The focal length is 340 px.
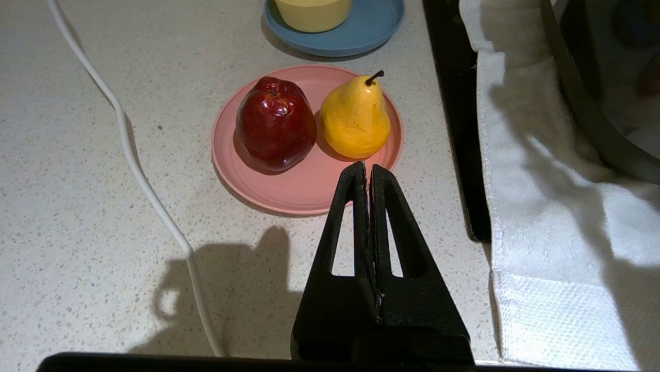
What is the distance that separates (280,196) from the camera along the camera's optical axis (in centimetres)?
32.1

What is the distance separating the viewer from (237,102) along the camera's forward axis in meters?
0.368

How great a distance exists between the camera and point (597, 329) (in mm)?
262

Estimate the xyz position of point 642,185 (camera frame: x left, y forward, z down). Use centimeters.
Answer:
(-29.8, 31.8, -0.5)

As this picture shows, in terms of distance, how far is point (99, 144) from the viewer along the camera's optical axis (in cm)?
35.7

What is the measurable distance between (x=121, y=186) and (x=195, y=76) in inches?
6.54

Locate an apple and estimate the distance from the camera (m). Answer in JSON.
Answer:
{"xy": [276, 124], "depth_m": 0.279}

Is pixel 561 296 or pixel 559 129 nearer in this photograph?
pixel 561 296

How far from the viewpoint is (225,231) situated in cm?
30.7

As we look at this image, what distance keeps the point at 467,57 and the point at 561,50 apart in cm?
11.8

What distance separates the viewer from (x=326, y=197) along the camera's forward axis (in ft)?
1.055

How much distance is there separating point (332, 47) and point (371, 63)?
0.181 ft

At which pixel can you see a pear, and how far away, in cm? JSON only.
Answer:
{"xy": [356, 118], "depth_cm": 29.6}

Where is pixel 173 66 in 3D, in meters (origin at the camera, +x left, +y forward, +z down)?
(0.201, 0.425, -0.158)

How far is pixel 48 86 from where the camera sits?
15.89 inches

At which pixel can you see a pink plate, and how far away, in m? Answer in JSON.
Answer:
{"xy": [268, 191], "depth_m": 0.323}

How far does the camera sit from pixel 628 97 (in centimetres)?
29.8

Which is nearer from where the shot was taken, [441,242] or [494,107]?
[441,242]

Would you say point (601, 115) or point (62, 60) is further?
point (62, 60)

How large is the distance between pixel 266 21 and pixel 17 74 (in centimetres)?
31.6
